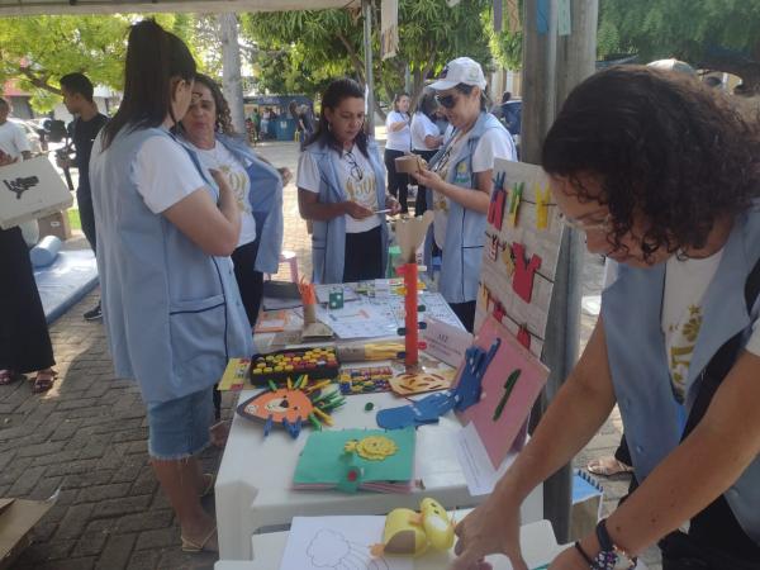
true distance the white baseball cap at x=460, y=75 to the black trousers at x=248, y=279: 1.23 metres
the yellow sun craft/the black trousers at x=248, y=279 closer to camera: The yellow sun craft
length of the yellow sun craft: 0.14 metres
